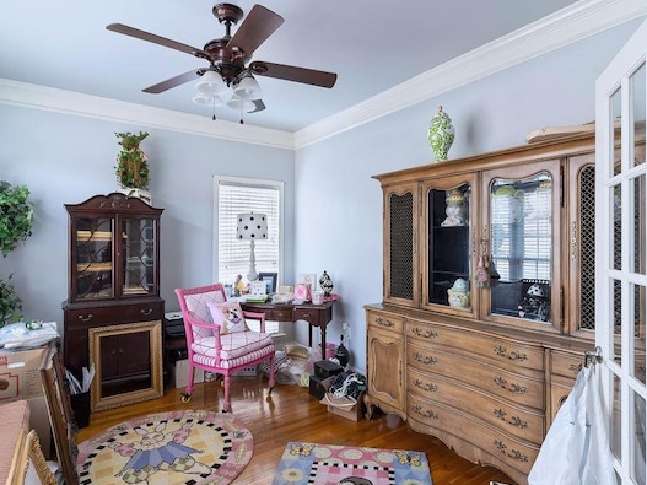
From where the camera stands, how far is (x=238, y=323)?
3458 mm

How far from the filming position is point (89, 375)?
2.93m

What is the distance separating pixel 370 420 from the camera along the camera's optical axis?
116 inches

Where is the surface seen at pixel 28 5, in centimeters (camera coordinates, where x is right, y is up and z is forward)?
(-167, 134, 206)

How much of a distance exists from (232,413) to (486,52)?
3.28 m

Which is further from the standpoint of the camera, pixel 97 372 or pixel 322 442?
pixel 97 372

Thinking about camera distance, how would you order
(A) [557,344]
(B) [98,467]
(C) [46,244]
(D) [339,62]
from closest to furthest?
(A) [557,344]
(B) [98,467]
(D) [339,62]
(C) [46,244]

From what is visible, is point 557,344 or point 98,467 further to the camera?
point 98,467

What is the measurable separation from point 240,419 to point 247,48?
260 centimetres

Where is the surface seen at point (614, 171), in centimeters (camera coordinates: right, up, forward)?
(104, 26, 139)

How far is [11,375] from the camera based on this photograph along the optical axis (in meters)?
2.32

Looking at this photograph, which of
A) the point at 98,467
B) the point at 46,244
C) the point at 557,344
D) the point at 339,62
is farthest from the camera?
the point at 46,244

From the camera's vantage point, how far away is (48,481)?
5.79 ft

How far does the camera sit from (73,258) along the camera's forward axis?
3128 mm

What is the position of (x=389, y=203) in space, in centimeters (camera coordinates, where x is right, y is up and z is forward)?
(51, 31, 297)

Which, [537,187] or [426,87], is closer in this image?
[537,187]

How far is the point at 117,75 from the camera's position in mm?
2962

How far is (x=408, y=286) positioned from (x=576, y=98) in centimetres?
155

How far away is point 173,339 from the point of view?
11.6 ft

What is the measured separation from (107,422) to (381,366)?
215 centimetres

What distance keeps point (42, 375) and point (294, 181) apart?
3.25 meters

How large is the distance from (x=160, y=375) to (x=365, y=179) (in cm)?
262

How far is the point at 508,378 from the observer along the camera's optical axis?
81.3 inches
